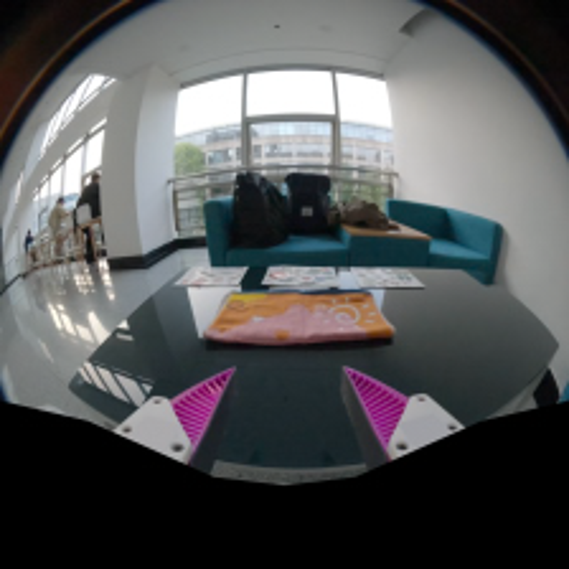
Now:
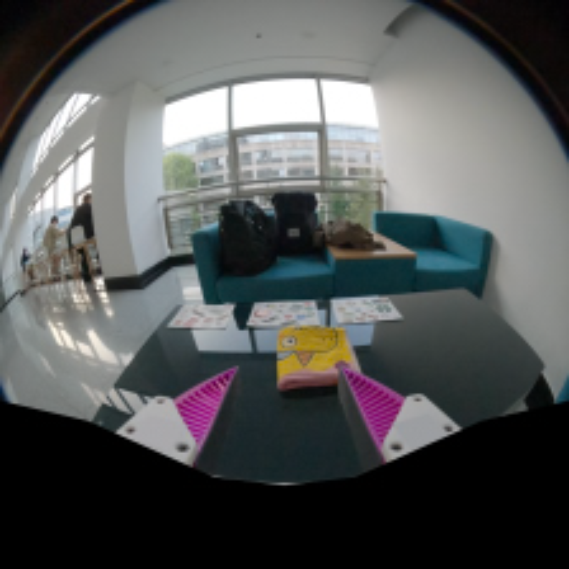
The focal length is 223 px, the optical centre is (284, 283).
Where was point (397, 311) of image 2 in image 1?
[418, 280]
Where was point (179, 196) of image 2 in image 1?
[189, 179]
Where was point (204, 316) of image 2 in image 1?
[214, 276]
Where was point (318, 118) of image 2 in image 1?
[333, 110]
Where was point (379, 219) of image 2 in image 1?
[392, 206]
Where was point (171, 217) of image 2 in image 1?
[180, 199]
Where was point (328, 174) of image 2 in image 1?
[340, 165]
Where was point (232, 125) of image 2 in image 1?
[246, 113]
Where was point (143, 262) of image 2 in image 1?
[149, 243]
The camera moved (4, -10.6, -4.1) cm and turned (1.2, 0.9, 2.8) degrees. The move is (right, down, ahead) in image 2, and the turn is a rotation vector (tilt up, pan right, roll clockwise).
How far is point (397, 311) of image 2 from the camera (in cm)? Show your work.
Same point in image 1: (418, 280)
Lens distortion: too large to triangulate
Depth by eye ≈ 64.8 cm
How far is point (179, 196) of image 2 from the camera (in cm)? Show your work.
Same point in image 1: (189, 179)
Lens distortion: too large to triangulate
Depth by eye ≈ 284.3 cm
